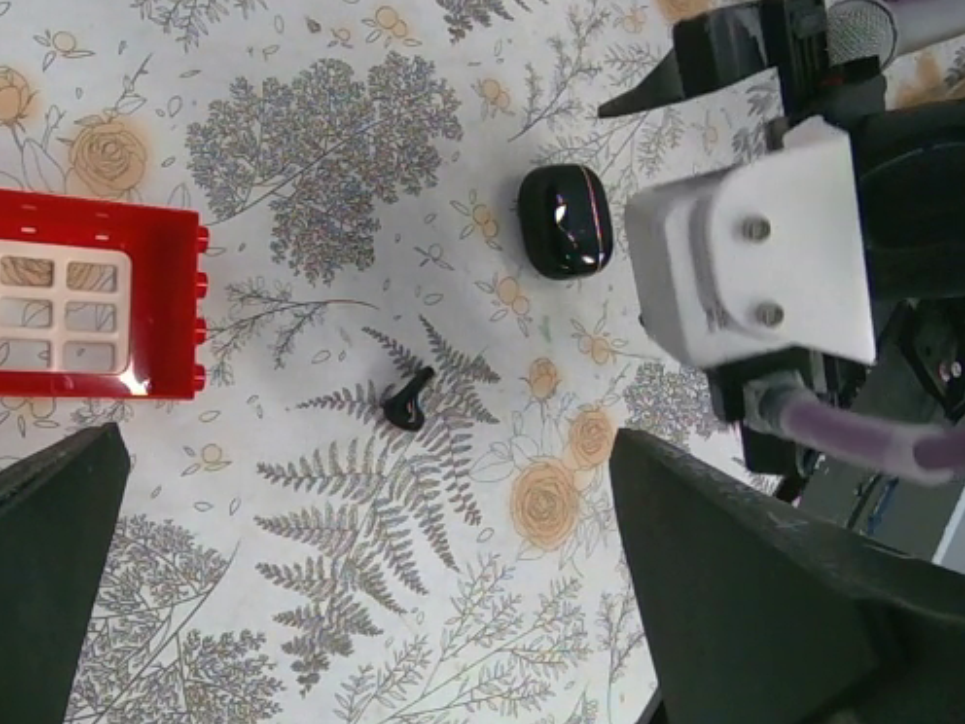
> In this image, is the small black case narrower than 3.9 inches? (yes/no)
Yes.
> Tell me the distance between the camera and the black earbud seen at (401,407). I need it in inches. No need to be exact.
About 13 inches.
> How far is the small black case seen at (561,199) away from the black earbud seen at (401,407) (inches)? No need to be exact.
About 5 inches.
